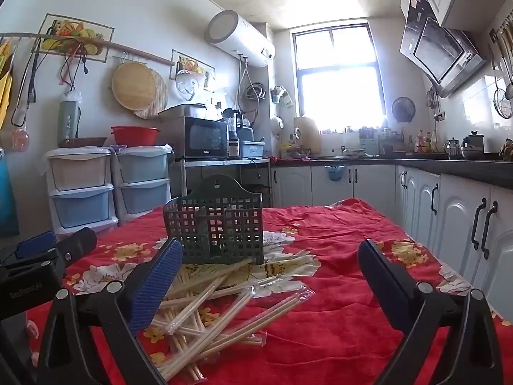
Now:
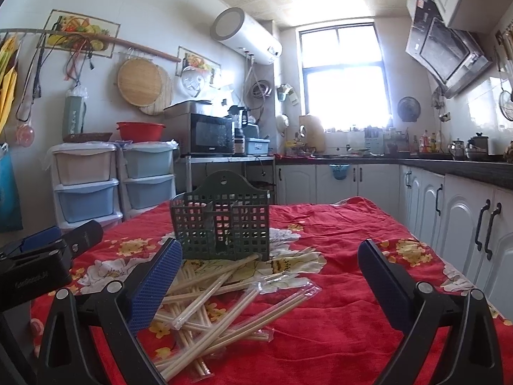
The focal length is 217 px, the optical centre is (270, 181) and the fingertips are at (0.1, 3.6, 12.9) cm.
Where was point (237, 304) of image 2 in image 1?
[231, 308]
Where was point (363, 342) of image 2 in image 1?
[358, 346]
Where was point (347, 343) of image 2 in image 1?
[342, 347]
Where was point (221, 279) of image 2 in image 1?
[215, 284]
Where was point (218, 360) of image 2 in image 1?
[212, 364]
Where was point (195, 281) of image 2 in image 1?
[189, 286]
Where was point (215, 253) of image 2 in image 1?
[209, 257]
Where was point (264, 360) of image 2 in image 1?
[258, 365]
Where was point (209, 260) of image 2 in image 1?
[203, 264]
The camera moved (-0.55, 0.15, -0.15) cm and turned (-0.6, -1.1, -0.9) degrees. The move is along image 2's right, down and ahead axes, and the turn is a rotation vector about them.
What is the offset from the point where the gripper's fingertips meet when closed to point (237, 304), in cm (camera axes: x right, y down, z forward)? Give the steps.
Same point in image 1: (231, 308)
Lens distortion: too large to triangulate
Depth ≈ 21.3 cm
Right of the camera ≈ -3.7 cm
Down from the camera ≈ 13.8 cm
From the fingertips = (right, down, depth) - fingertips = (-3.7, 13.8, 21.3) - (0.1, 3.6, 12.9) = (-3.8, 10.2, 8.4) cm
Between the fingers? no
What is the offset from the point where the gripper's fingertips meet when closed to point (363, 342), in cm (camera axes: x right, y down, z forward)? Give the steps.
Same point in image 1: (358, 346)
Lens distortion: too large to triangulate
Depth ≈ 15.2 cm
Right of the camera ≈ 9.0 cm
Down from the camera ≈ 15.5 cm
From the fingertips = (right, down, depth) - fingertips = (9.0, 15.5, 15.2) - (0.1, 3.6, 12.9) = (8.9, 11.9, 2.3) cm
Between the fingers? no
